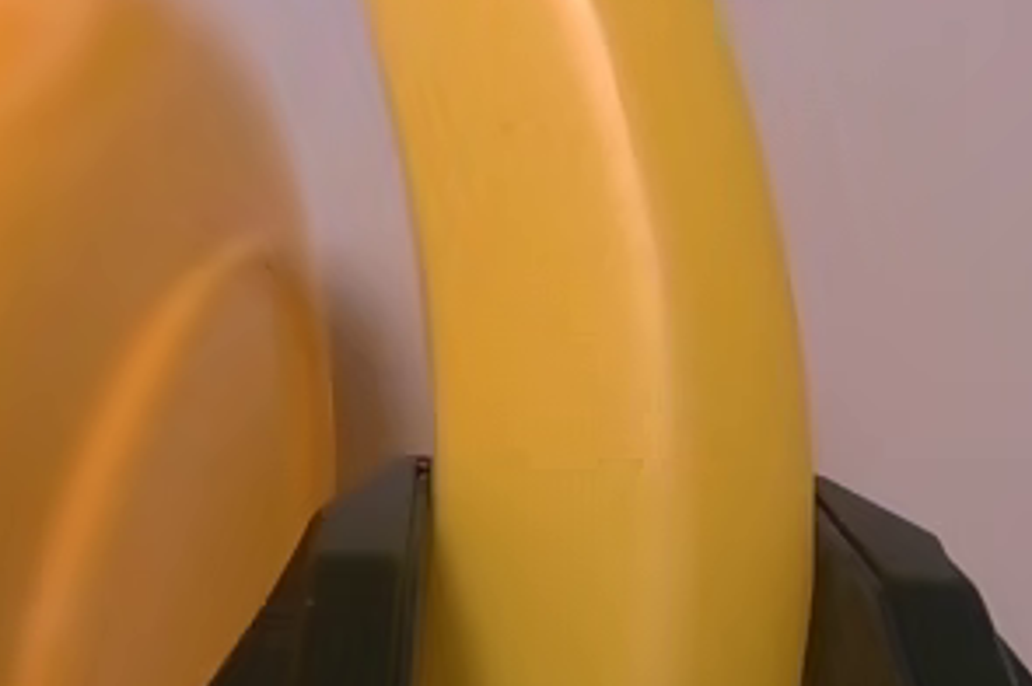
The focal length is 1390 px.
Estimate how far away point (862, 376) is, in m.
0.215
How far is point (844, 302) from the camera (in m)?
0.216
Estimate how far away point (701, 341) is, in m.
0.101
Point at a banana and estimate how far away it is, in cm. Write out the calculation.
Location: (617, 579)
Edge pixels: (433, 368), (800, 351)
Size in pixels = sqrt((800 - 433)**2 + (368 - 351)**2) = 367 px
Real size ~ 2.9 cm
Distance from the camera = focal length * real size / size in pixels = 1390 * 2.9 / 367 = 11.0 cm
